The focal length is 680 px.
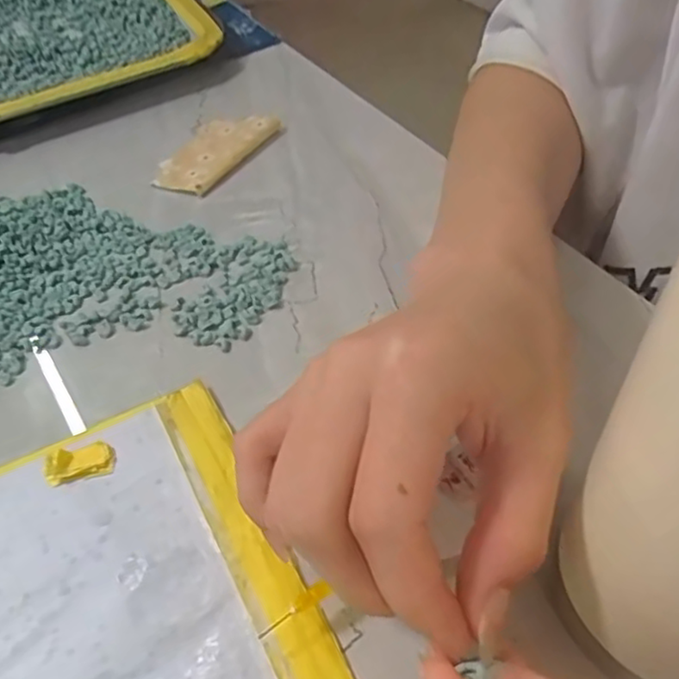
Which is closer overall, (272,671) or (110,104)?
(272,671)

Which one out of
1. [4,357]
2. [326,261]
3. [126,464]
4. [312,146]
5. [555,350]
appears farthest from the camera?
[312,146]

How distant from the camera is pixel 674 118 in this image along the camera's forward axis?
0.896ft

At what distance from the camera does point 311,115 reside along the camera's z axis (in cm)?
39.4

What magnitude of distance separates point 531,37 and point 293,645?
28.1 cm

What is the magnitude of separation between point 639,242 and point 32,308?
10.60 inches

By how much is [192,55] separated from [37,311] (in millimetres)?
205

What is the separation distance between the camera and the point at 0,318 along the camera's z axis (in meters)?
0.290

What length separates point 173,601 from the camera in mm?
210

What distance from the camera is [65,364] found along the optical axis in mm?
277

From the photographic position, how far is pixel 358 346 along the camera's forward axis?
17.2 centimetres

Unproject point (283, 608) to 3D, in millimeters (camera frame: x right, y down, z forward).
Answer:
(-18, 83, 208)

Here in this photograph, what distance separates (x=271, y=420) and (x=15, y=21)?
0.457 m

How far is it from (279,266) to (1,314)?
0.415 feet

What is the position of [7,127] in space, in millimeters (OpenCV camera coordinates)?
(-191, -122, 377)

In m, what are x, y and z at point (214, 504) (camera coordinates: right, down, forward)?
(-0.044, 0.057, 0.231)

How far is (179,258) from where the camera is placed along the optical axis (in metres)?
0.316

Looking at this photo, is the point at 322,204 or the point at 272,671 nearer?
the point at 272,671

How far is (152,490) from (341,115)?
0.813 feet

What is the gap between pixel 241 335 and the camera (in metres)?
0.286

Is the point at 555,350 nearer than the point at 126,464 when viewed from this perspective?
Yes

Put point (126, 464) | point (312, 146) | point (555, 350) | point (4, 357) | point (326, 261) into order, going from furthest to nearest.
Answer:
point (312, 146) > point (326, 261) > point (4, 357) > point (126, 464) > point (555, 350)

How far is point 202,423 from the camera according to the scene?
0.829 feet
